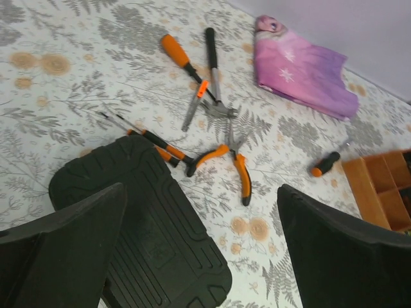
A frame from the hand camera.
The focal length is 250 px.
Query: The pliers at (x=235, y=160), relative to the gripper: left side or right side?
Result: right
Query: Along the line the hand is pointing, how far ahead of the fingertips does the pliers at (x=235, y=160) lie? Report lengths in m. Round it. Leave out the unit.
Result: 0.20
